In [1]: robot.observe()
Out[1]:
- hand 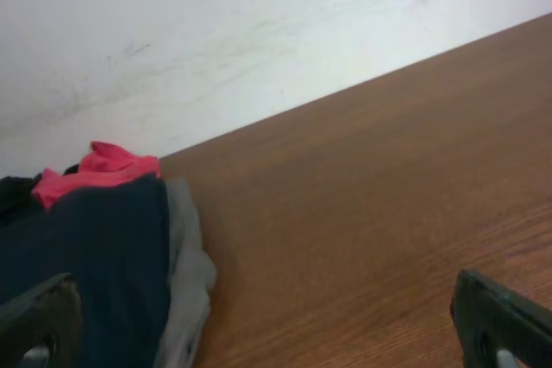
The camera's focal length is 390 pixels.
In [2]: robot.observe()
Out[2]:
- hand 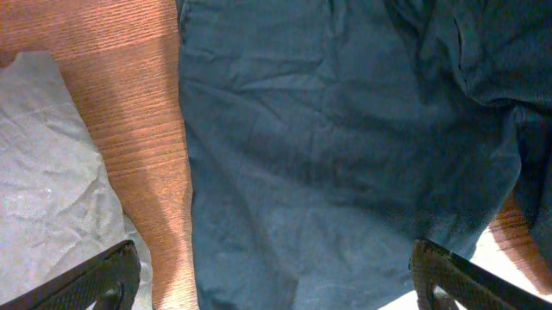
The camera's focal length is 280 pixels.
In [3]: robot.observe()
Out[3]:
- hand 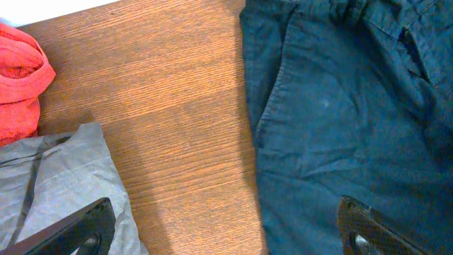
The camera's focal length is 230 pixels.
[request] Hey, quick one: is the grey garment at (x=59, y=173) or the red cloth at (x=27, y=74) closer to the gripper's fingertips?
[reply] The grey garment.
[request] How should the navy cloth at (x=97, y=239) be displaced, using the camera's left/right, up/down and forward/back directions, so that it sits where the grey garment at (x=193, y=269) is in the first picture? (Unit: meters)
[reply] 0.10 m right; 0.02 m down; 0.04 m back.
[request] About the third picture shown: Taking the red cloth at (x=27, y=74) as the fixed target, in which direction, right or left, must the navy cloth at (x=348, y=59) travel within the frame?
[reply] Left.
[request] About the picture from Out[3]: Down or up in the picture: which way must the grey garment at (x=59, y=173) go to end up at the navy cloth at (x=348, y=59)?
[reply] Up.
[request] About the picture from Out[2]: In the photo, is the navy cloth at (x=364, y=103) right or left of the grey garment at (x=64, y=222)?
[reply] Right.
